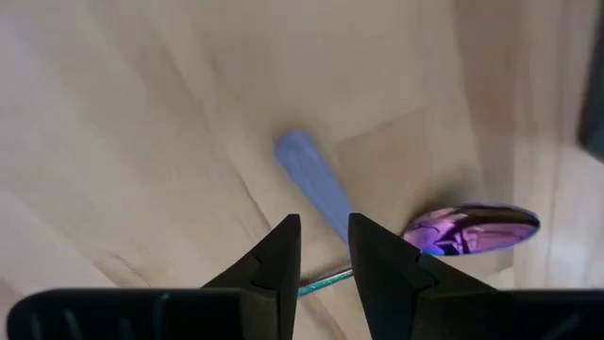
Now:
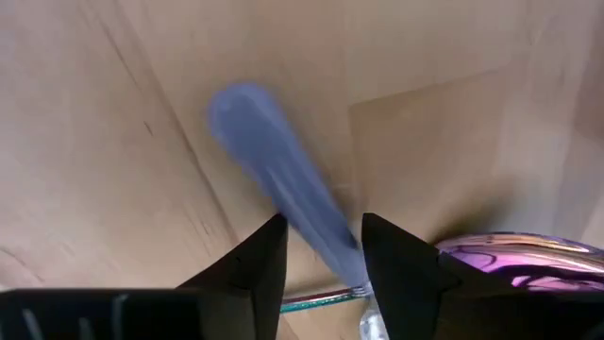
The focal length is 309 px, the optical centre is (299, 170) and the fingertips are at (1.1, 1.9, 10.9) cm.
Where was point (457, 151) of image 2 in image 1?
[407, 159]
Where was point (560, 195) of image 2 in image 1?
[485, 174]
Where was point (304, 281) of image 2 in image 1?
[326, 263]
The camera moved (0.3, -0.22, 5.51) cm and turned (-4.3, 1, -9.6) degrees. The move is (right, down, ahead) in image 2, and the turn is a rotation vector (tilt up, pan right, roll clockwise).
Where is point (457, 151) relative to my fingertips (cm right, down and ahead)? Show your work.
In image 1: (407, 159)
Lens distortion: small
With the camera's turn undone = (407, 159) rotated by (4.3, -1, 9.6) degrees = (404, 154)
Disparity in x = 404 - 457 = -53 px
Pixels from centre = 404 - 299 = 105 px
Depth = (focal length * move right - pixels from centre * move ahead) / disparity = (309 * 0.3 - 105 * 5.51) / (-53) = (92.7 - 578.55) / (-53) = -485.85 / (-53) = 9.2 cm
Right of the camera = (x - centre x) * depth / focal length = (457 - 299) * 9.2 / 309 = 4.7 cm
Down from the camera = (y - centre y) * depth / focal length = (151 - 170) * 9.2 / 309 = -0.6 cm
Offset = (right, down, depth) - fingertips = (4.7, -0.6, 9.2) - (1.1, 1.9, 10.9) = (3.6, -2.5, -1.7) cm
Between the fingers? no
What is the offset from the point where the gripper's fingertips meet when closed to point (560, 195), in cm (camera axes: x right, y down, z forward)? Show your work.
In image 1: (485, 174)
Lens distortion: small
With the camera's turn undone = (485, 174) rotated by (4.3, -1, 9.6) degrees = (476, 181)
Disparity in x = 476 - 560 = -84 px
Pixels from centre = 476 - 299 = 177 px
Depth = (focal length * move right - pixels from centre * move ahead) / disparity = (309 * 0.3 - 177 * 5.51) / (-84) = (92.7 - 975.27) / (-84) = -882.57 / (-84) = 10.5 cm
Right of the camera = (x - centre x) * depth / focal length = (560 - 299) * 10.5 / 309 = 8.9 cm
Down from the camera = (y - centre y) * depth / focal length = (195 - 170) * 10.5 / 309 = 0.8 cm
Offset = (right, down, depth) - fingertips = (8.9, 0.8, 10.5) - (1.1, 1.9, 10.9) = (7.8, -1.1, -0.4) cm
Between the fingers? no
